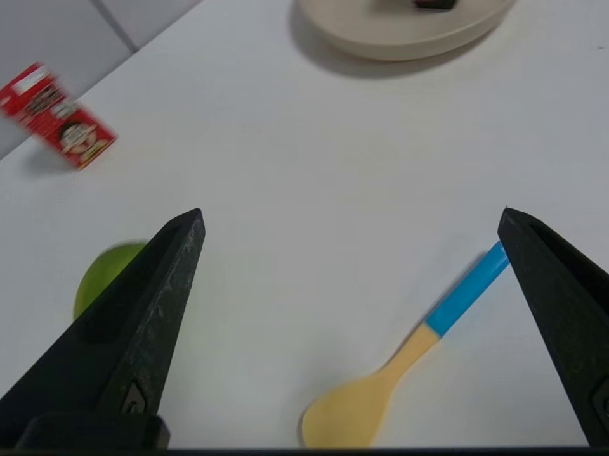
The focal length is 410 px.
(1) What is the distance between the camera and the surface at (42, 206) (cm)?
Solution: approx. 41.1 centimetres
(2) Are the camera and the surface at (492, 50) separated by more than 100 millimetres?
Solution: yes
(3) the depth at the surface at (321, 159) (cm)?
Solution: approx. 34.6 centimetres
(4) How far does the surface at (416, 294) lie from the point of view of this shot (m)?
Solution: approx. 0.281 metres
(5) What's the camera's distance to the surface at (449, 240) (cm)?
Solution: approx. 29.1 centimetres
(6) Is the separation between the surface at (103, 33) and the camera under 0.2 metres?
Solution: no
